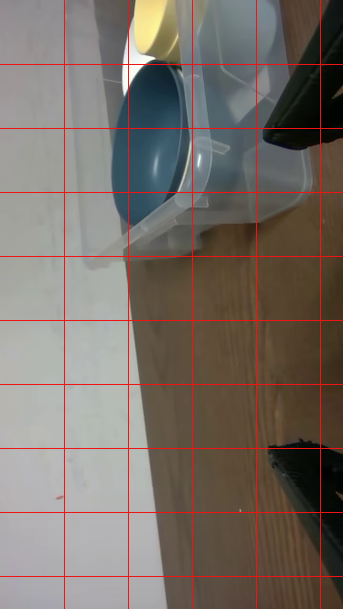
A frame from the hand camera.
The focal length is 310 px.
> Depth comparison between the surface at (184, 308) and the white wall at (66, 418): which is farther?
The white wall at (66, 418)
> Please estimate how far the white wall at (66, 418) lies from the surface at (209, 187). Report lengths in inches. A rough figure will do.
About 19 inches
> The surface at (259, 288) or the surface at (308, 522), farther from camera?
The surface at (259, 288)
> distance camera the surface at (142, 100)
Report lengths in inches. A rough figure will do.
About 14 inches
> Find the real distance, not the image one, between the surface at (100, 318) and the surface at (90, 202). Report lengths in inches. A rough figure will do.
About 9 inches
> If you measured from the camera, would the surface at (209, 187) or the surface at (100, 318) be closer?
The surface at (209, 187)
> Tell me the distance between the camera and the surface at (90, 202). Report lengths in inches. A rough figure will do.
About 17 inches
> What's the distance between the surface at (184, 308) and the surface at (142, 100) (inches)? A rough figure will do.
About 11 inches
